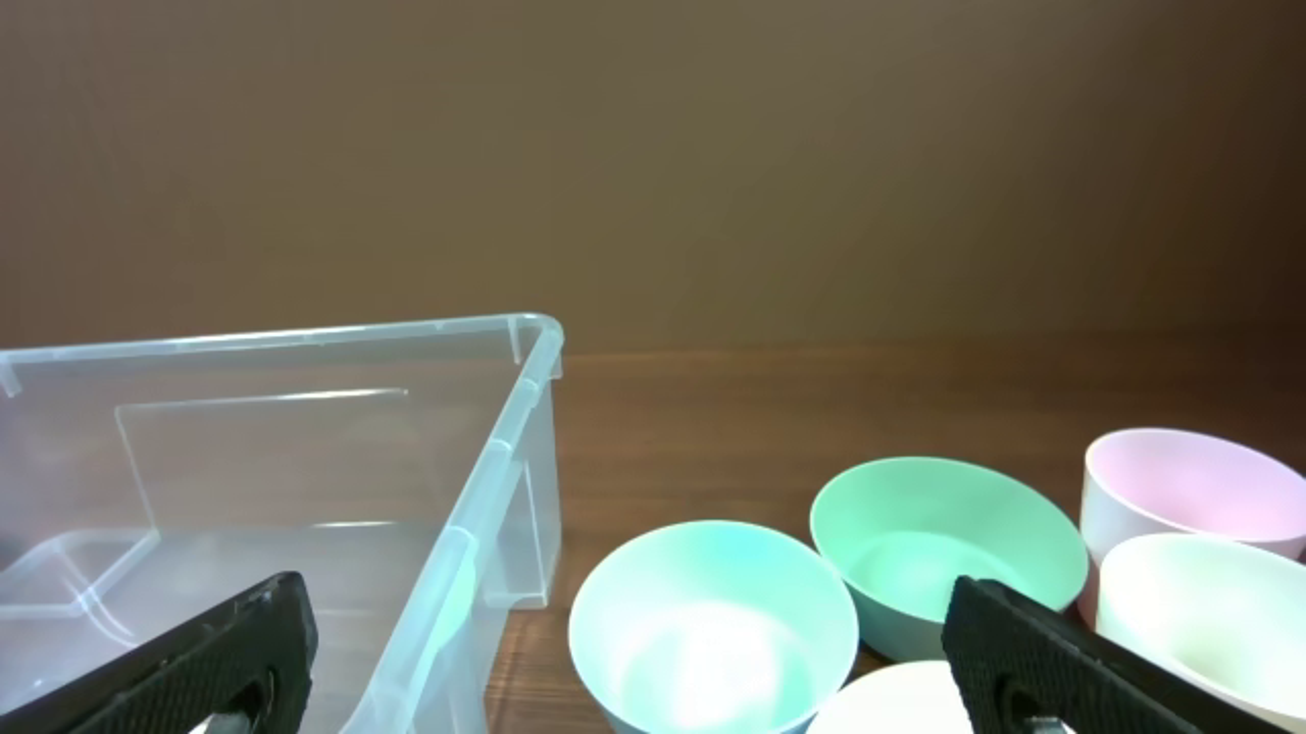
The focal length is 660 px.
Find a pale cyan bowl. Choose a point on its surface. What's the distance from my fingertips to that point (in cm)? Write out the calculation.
Where the fingertips would meet: at (645, 607), depth ≈ 9.5 cm
Pale cyan bowl: at (715, 618), depth ≈ 32.6 cm
Forward = object depth − fingertip depth = 32.6 − 9.5 = 23.1 cm
Right of the fingertips ≈ 3.4 cm
Down from the fingertips ≈ 9.1 cm
Straight-line distance = √(forward² + right² + down²) = √(23.1² + 3.4² + 9.1²) = 25.1 cm
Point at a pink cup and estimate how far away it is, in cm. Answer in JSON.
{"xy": [1172, 480], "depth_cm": 30.4}
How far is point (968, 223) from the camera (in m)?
0.564
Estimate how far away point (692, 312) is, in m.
0.620
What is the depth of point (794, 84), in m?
0.527
